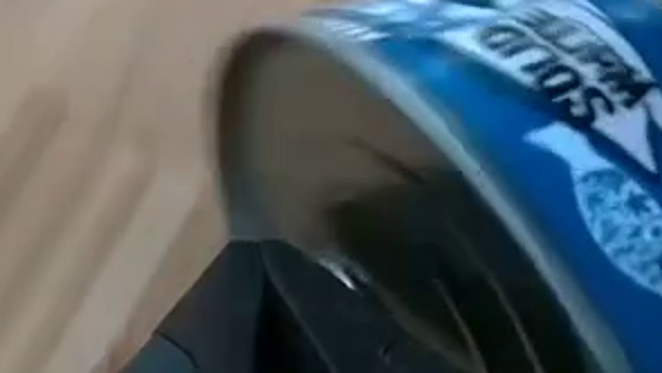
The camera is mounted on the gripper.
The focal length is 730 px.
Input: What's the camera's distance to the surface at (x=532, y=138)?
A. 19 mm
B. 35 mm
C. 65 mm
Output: C
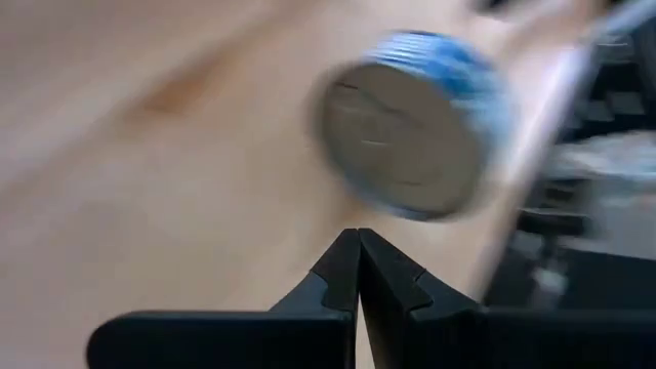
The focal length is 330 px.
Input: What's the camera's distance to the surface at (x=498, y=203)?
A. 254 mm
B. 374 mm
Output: A
